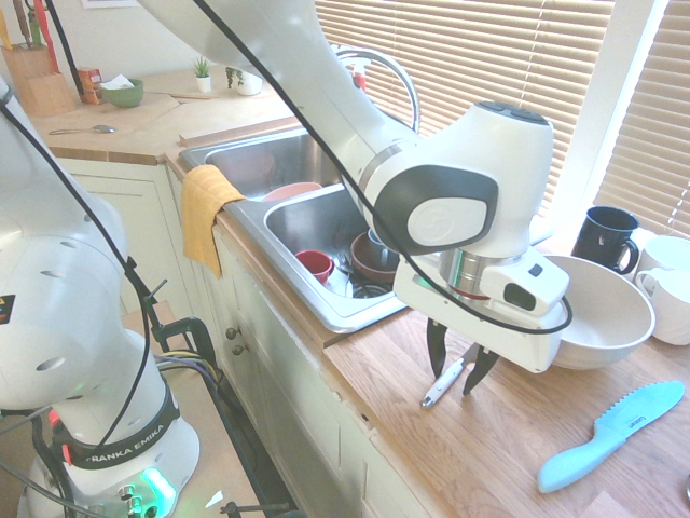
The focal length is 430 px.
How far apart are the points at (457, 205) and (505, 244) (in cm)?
8.4
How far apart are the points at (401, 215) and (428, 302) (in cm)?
19.3
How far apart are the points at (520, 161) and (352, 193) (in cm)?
15.5
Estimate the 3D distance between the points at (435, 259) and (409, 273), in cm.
3.9
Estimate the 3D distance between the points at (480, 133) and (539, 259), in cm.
15.9
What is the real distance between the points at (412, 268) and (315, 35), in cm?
27.1
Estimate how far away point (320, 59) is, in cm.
37.3
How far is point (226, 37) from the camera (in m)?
0.261
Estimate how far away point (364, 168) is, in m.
0.389
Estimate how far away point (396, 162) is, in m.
0.354
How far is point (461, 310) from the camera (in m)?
0.477
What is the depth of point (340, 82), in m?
0.393
